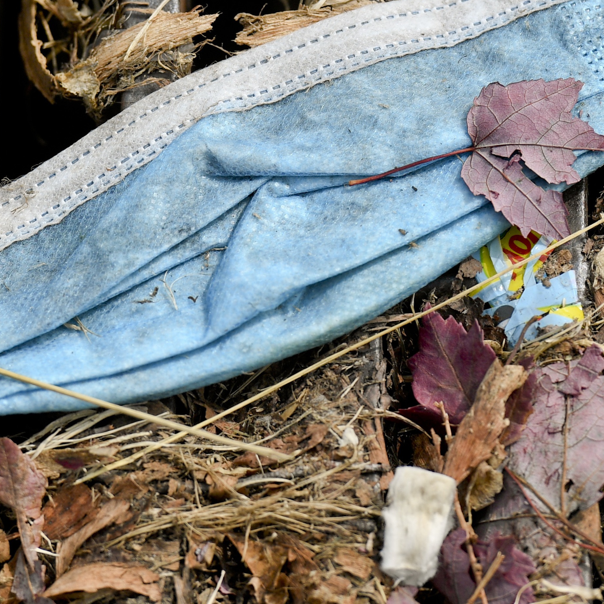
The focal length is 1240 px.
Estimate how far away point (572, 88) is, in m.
0.286
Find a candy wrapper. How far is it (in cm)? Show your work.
Pixel: (526, 287)
Endpoints: (495, 239), (549, 326)
Size in the image = sqrt((549 - 495)**2 + (326 - 239)**2) = 102 px
True size ~ 2.3 cm
Distance = focal length * true size / size in the image = 1240 * 2.3 / 102 = 28.0 cm
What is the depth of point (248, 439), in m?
0.275
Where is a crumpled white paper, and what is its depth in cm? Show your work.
Pixel: (416, 523)
Endpoints: (405, 583), (426, 470)
Size in the image = sqrt((426 - 405)**2 + (583 - 470)**2) = 115 px
True size ~ 2.4 cm
Distance = focal length * true size / size in the image = 1240 * 2.4 / 115 = 25.9 cm
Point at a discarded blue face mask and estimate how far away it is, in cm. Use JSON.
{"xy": [260, 200], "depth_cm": 28.2}
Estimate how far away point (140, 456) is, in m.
0.269
